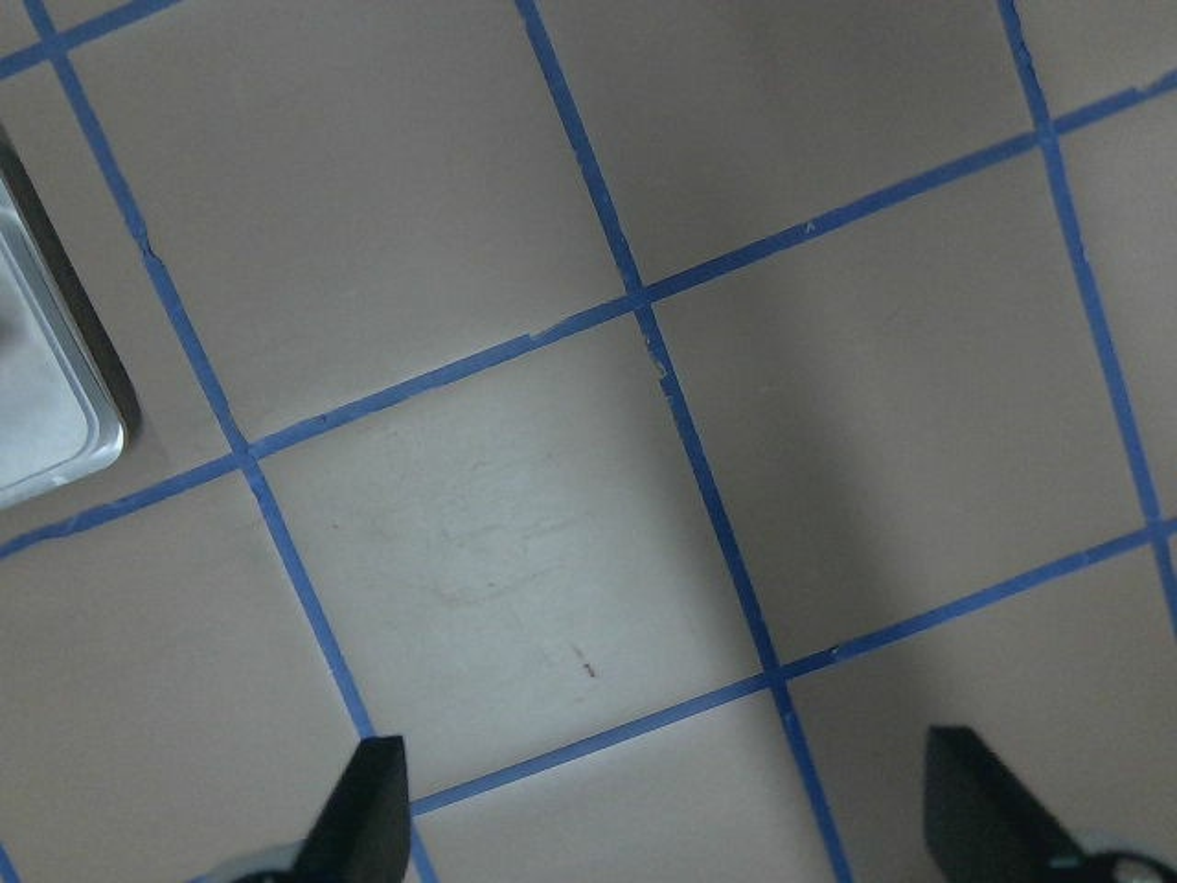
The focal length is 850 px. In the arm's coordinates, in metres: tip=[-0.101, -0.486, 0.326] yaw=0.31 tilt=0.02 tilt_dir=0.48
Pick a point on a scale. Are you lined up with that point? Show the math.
Scale: at (46, 396)
Going straight down, the gripper lands at: (607, 482)
Gap right in the image ≈ -0.291 m
Gap up in the image ≈ 0.059 m
Image right, in the arm's axes = (cos(yaw), sin(yaw)) = (cos(0.31), sin(0.31)) = (0.952, 0.305)
Image up, in the arm's axes = (-sin(yaw), cos(yaw)) = (-0.305, 0.952)
Move = gap right * image right + gap up * image up = -0.291 * (0.952, 0.305) + 0.059 * (-0.305, 0.952) = (-0.295, -0.033) m
New position = tip + move = (-0.101, -0.486) + (-0.295, -0.033) = (-0.396, -0.519) m
Length of the move = sqrt((-0.295)^2 + (-0.033)^2) = 0.297 m
Lined up (within 0.02 m)? 0.297 >= 0.02, so no
